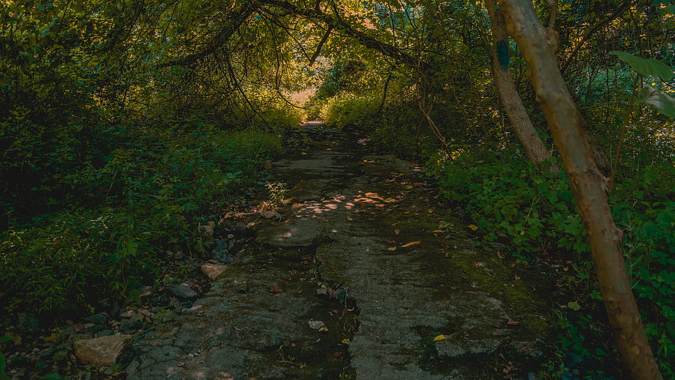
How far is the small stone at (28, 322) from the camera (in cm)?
233.0
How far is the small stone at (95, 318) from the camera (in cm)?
255.3
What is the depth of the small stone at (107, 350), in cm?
218.2
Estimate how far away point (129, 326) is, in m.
2.531
